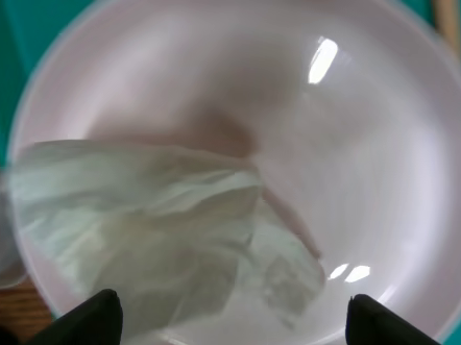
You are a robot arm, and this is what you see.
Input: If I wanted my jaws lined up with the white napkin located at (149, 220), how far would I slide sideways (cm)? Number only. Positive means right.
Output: -4
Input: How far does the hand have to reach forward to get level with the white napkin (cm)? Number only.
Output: 5
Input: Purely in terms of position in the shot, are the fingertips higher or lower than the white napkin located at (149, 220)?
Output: lower
